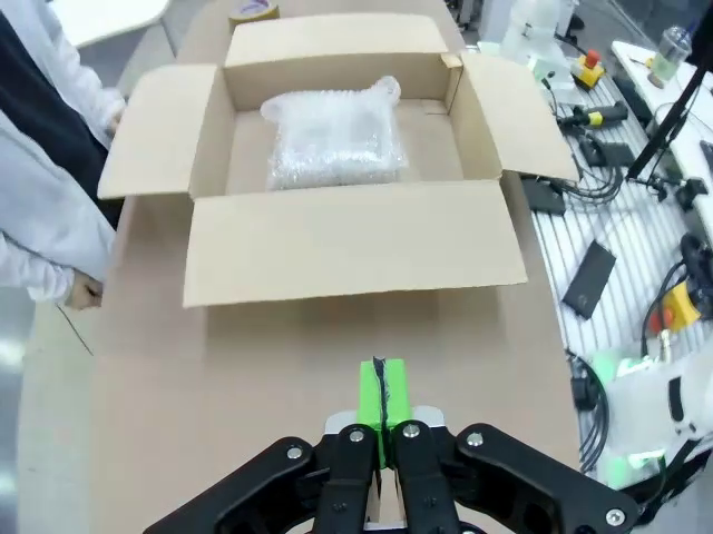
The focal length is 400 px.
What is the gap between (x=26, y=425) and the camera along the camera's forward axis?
1170 mm

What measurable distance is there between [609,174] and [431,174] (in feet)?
1.497

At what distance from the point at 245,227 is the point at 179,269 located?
0.155 meters

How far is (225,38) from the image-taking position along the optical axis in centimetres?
72.5

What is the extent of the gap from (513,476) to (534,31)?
3.007 feet

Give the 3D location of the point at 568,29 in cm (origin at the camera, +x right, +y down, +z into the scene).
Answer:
(150.2, -169.5, 217.7)

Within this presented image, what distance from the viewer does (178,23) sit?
2353mm

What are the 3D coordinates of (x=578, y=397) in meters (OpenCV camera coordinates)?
(0.338, 0.190, 0.523)

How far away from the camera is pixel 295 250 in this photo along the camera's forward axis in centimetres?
39.0

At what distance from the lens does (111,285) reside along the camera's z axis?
19.08 inches

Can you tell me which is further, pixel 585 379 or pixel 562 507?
pixel 585 379

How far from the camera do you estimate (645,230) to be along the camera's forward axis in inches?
27.15

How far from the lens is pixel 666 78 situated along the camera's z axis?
0.758m

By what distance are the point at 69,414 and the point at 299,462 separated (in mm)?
1629

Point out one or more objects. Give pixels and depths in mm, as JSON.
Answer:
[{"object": "carton", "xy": [347, 238], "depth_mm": 396}]

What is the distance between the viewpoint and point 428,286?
1.218ft

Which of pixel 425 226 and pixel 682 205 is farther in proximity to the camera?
pixel 682 205

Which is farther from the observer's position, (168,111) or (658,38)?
(658,38)
